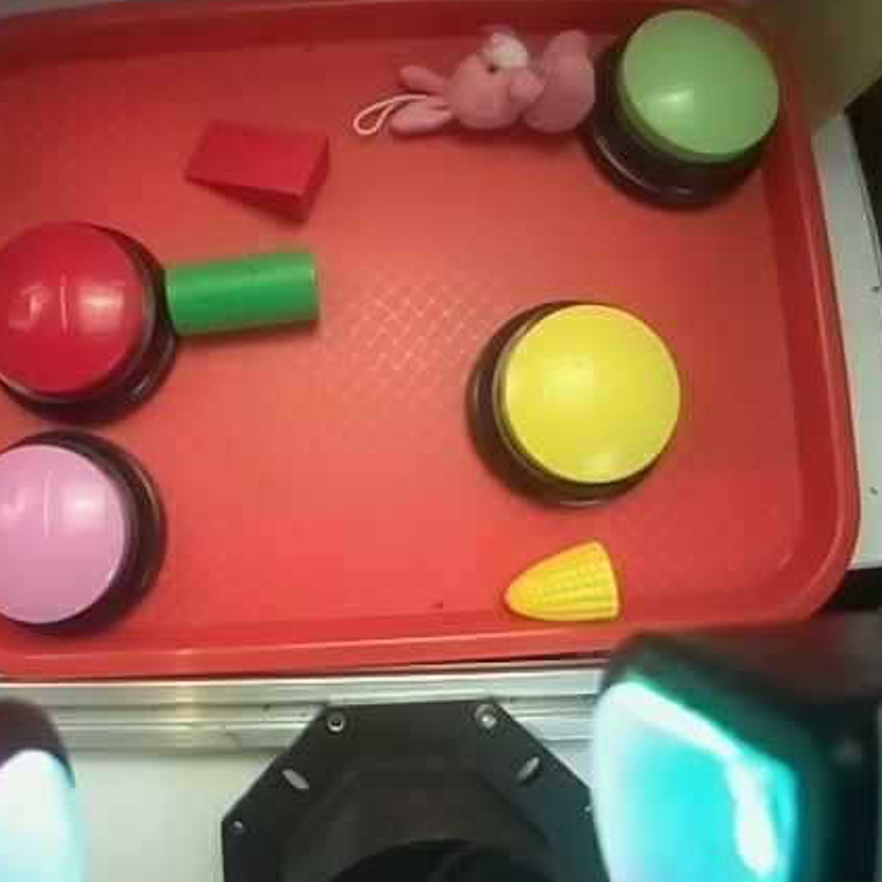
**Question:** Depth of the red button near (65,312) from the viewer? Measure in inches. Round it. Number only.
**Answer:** 11

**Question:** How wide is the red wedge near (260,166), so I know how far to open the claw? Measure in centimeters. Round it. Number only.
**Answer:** 3

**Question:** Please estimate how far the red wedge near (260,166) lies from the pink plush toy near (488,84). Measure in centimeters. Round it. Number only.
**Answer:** 10

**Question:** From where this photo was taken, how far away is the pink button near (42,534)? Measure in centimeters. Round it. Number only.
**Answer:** 27

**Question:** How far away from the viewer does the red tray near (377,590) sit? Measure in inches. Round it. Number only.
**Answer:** 12

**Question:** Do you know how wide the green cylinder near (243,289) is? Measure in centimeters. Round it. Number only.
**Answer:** 3

